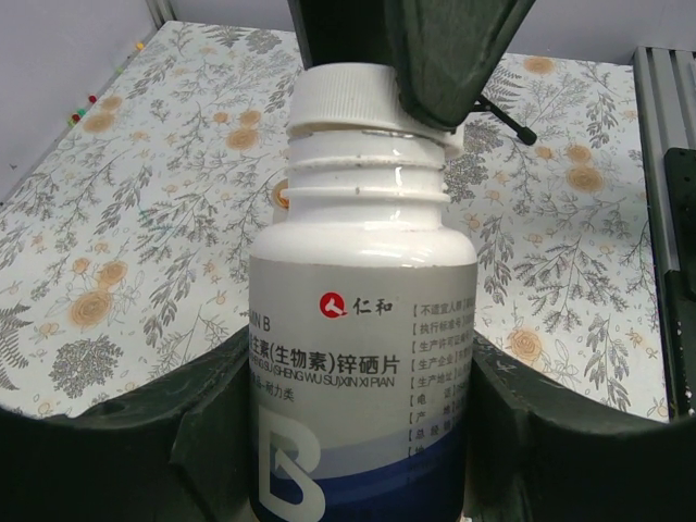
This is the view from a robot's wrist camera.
Camera-to-white bottle located at [360, 326] range? Round it. 8 cm
So how far away from us is the spot at pixel [491, 116] in this picture? Round it. 58 cm
Is it the white screw cap located at [349, 103] or the spot at pixel [673, 240] that's closer to the camera? the white screw cap located at [349, 103]
Between the spot at pixel [562, 497] and the spot at pixel [101, 334], which is at greater depth? the spot at pixel [101, 334]
Range to the spot at pixel [339, 342]? Round it. 8 cm
Give me the range from the camera to the spot at pixel [219, 296]. Round it. 46 cm
How far is the white screw cap located at [349, 103] away from the white bottle located at [360, 326]? Round it. 4 cm
Along the viewing direction, how far away is the spot at pixel [371, 360]? Round it. 8 cm
